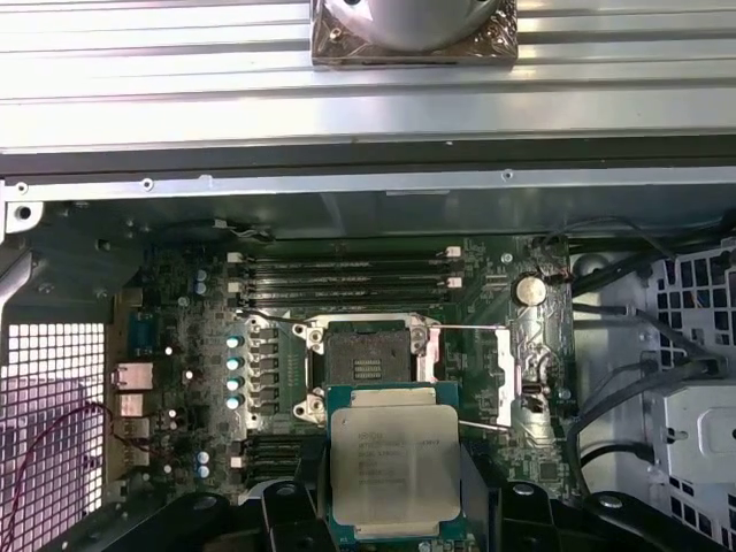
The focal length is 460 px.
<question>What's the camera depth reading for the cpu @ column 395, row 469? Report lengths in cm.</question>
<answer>About 15.1 centimetres.</answer>
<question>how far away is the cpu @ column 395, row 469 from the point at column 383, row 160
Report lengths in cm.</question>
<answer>About 11.1 centimetres.</answer>
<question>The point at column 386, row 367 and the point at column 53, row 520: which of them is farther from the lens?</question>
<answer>The point at column 386, row 367.</answer>
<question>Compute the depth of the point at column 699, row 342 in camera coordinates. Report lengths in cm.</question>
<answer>About 27.9 centimetres.</answer>
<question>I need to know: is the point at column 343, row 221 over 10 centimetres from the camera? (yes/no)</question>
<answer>Yes.</answer>
